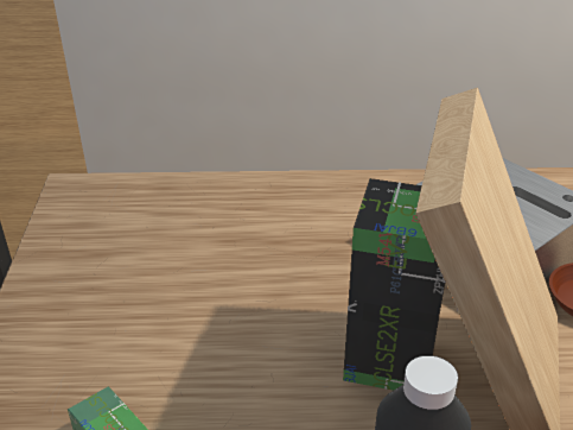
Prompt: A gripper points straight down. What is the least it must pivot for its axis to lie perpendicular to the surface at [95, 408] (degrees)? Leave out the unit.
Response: 0

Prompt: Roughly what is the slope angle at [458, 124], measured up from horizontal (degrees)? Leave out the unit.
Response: 26

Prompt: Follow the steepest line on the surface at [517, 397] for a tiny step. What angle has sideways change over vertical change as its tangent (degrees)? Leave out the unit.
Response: 0

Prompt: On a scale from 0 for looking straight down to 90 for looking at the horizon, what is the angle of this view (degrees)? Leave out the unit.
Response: 55

